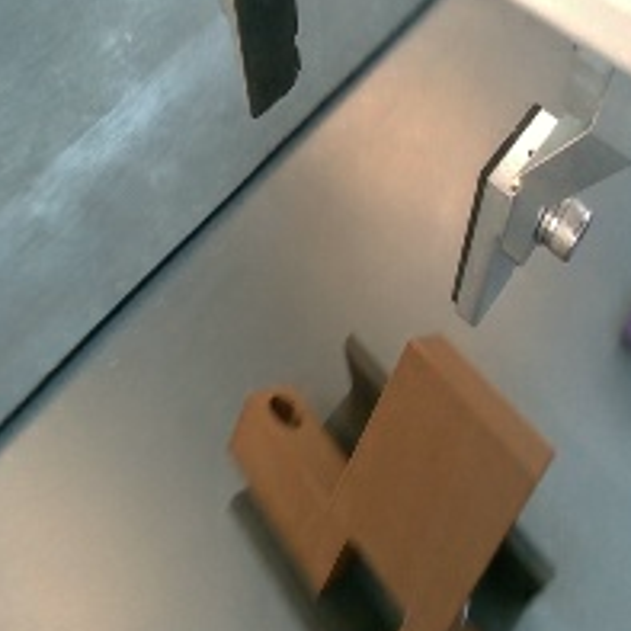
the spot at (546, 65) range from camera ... 0.363 m.
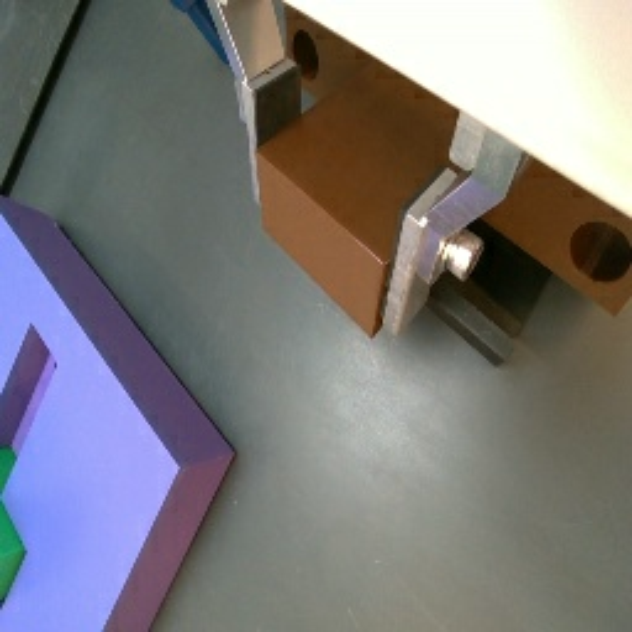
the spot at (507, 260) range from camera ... 0.184 m.
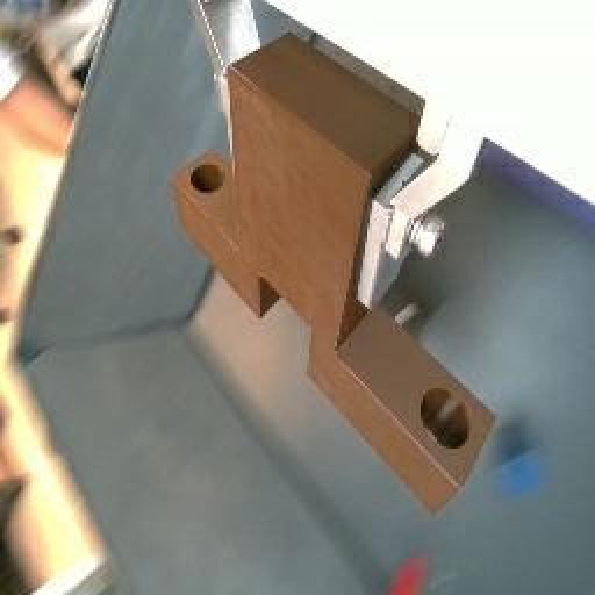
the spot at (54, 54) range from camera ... 0.877 m.
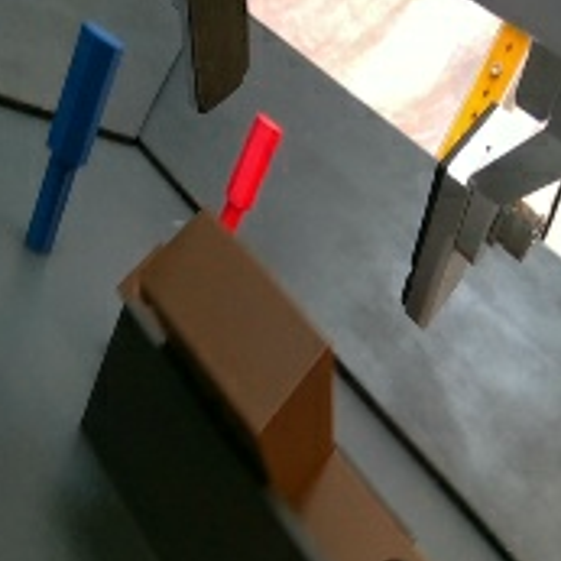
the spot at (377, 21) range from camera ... 0.589 m.
